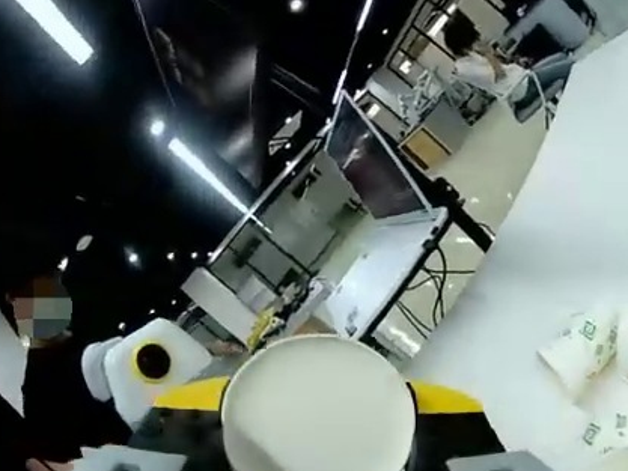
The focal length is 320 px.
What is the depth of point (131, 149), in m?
2.585
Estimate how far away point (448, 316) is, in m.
0.532
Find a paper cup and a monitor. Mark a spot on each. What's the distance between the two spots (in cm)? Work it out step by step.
Paper cup: at (317, 411), depth ≈ 7.8 cm
Monitor: at (363, 155), depth ≈ 56.0 cm
Gap across the image ≈ 20.3 cm
Depth gap = 56.0 - 7.8 = 48.2 cm
Total distance = √(gap across the image² + depth gap²) = √(20.3² + 48.2²) = 52.3 cm
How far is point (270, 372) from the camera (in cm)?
8.7
